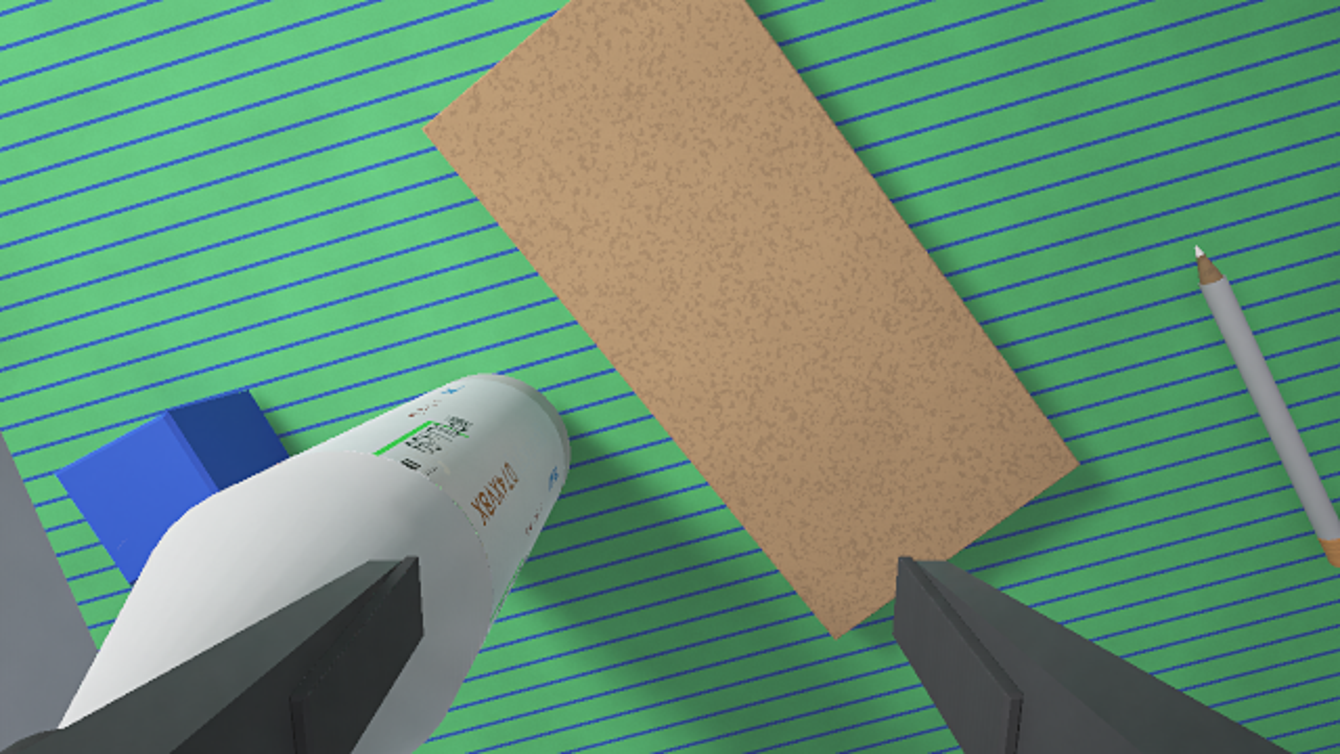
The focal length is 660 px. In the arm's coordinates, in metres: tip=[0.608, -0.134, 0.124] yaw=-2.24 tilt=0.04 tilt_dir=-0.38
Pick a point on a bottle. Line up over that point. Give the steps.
Bottle: pixel (346, 512)
Where the gripper would land: (664, 420)
Gap right in the image: about -0.055 m
Gap up in the image: about 0.007 m, ignoring height (the point only appears below the landing spot because of the viewpoint)
Image right, in the arm's axes = (cos(yaw), sin(yaw)) = (cos(-2.24), sin(-2.24)) = (-0.620, -0.784)
Image up, in the arm's axes = (-sin(yaw), cos(yaw)) = (0.784, -0.620)
Move = gap right * image right + gap up * image up = -0.055 * (-0.620, -0.784) + 0.007 * (0.784, -0.620) = (0.040, 0.039) m
New position = tip + move = (0.608, -0.134) + (0.040, 0.039) = (0.648, -0.095) m
Distance to move = sqrt(0.040^2 + 0.039^2) = 0.056 m
Lined up before the move (within 0.02 m)? 0.056 >= 0.02, so no
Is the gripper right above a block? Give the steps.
Block: pixel (168, 472)
Where the gripper would land: (664, 420)
Gap right in the image: about -0.160 m
Gap up in the image: about -0.016 m
Image right, in the arm's axes = (cos(yaw), sin(yaw)) = (cos(-2.24), sin(-2.24)) = (-0.620, -0.784)
Image up, in the arm's axes = (-sin(yaw), cos(yaw)) = (0.784, -0.620)
Move = gap right * image right + gap up * image up = -0.160 * (-0.620, -0.784) + (-0.016) * (0.784, -0.620) = (0.087, 0.135) m
New position = tip + move = (0.608, -0.134) + (0.087, 0.135) = (0.695, 0.001) m
Distance to move = sqrt(0.087^2 + 0.135^2) = 0.161 m
Lined up (within 0.02 m)? 0.161 >= 0.02, so no
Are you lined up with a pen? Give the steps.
Pen: pixel (1269, 405)
Where the gripper would land: (664, 420)
Gap right in the image: about 0.227 m
Gap up in the image: about 0.003 m
Image right, in the arm's axes = (cos(yaw), sin(yaw)) = (cos(-2.24), sin(-2.24)) = (-0.620, -0.784)
Image up, in the arm's axes = (-sin(yaw), cos(yaw)) = (0.784, -0.620)
Move = gap right * image right + gap up * image up = 0.227 * (-0.620, -0.784) + 0.003 * (0.784, -0.620) = (-0.138, -0.180) m
New position = tip + move = (0.608, -0.134) + (-0.138, -0.180) = (0.470, -0.314) m
Distance to move = sqrt((-0.138)^2 + (-0.180)^2) = 0.227 m
Lined up (within 0.02 m)? 0.227 >= 0.02, so no
